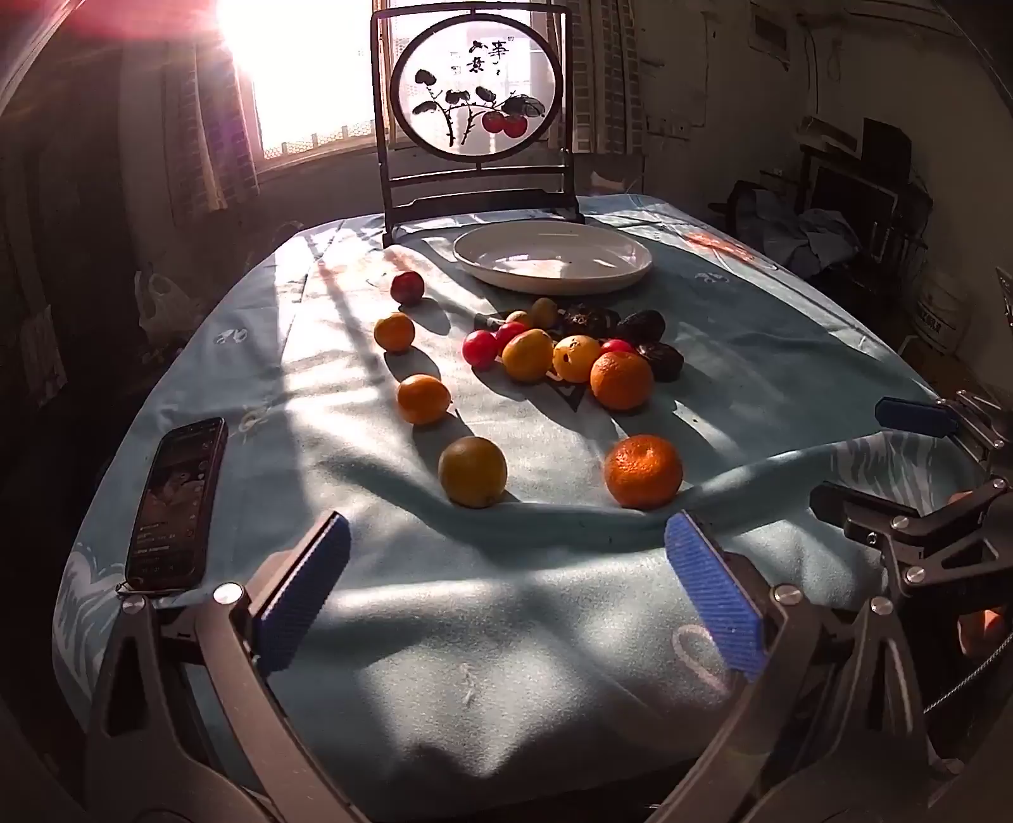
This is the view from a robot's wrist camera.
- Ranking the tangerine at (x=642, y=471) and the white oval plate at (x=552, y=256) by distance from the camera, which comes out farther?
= white oval plate
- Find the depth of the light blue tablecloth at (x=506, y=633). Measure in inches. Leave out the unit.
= 6
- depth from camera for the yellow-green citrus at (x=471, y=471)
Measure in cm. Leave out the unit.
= 20
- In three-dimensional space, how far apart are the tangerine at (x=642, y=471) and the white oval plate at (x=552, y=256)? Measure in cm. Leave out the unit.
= 40
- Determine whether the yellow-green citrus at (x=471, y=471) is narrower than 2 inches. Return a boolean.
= true
